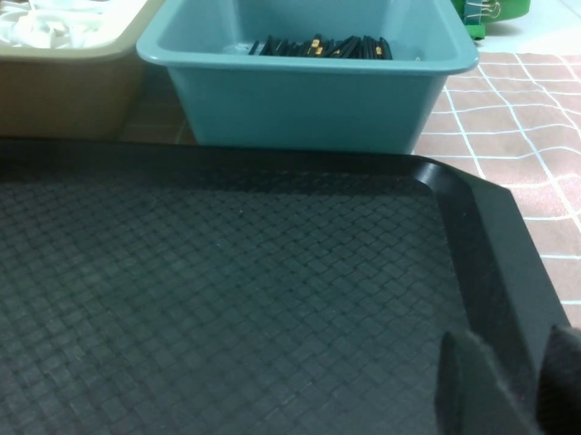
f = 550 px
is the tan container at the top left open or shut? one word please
open
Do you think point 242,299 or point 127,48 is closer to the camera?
point 242,299
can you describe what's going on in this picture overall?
a black tray with a woven-looking texture fills most of the view, with nothing lying on it apart from the dark blurry gripper tips showing at the lower right. behind it are a teal tub holding some thin dark items and a tan container with something white in it. they're on a reddish-brown surface with a grid of white lines, and there's a bit of something green at the top right.
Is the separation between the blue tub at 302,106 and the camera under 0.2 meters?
no
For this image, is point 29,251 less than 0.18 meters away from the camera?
no
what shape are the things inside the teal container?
they're long and thin, like sticks.
